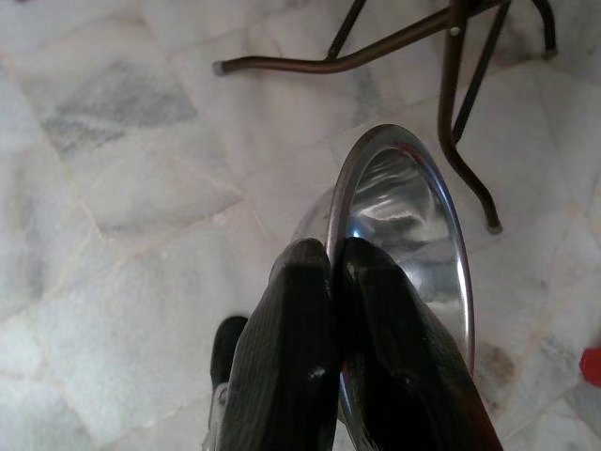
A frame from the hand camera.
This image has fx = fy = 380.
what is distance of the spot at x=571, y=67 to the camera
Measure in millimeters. 893 millimeters, roughly.
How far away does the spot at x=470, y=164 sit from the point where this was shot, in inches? Roughly 32 inches.
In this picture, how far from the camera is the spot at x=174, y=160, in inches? Its depth is about 27 inches.
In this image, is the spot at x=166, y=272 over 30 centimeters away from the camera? yes
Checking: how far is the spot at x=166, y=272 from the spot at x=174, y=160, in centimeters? About 20 centimeters, straight-line.
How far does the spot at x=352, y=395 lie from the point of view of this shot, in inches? It's roughly 3 inches from the lens.
